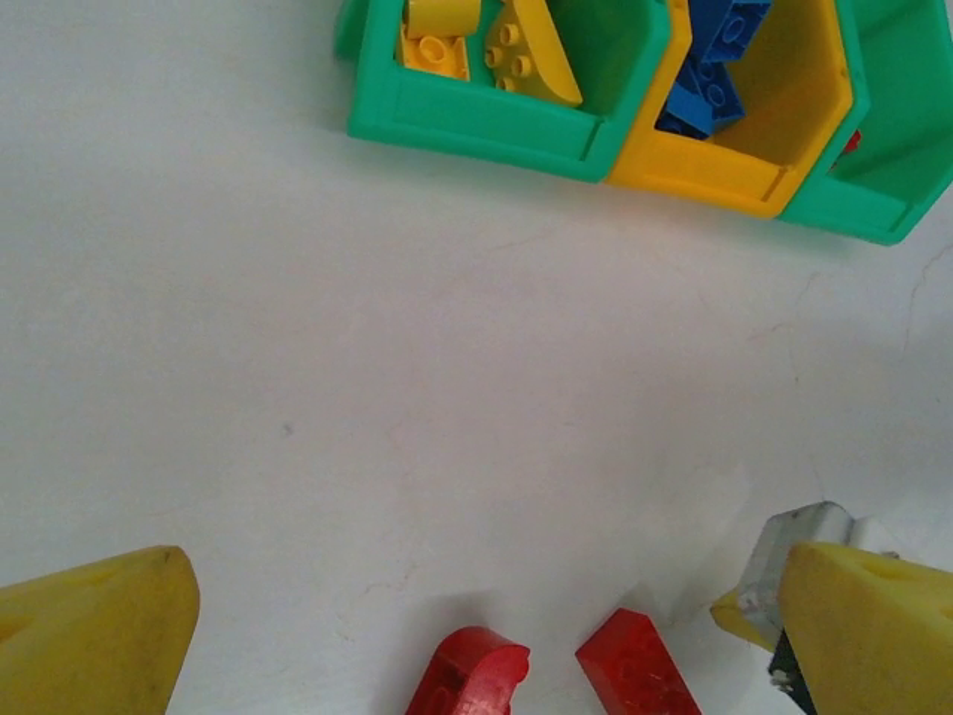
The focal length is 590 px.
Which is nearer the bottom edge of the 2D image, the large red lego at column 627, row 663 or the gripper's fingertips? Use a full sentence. The large red lego at column 627, row 663 is nearer the bottom of the 2D image than the gripper's fingertips.
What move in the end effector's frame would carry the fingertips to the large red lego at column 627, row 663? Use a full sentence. You'd move 2.4 inches to the right, 5.9 inches down and 3.7 inches forward.
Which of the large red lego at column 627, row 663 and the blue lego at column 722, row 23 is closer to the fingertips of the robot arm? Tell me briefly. The closer one is the large red lego.
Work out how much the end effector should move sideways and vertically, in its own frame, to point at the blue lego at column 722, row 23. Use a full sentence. Move the gripper 4.8 inches to the right and 3.8 inches up.
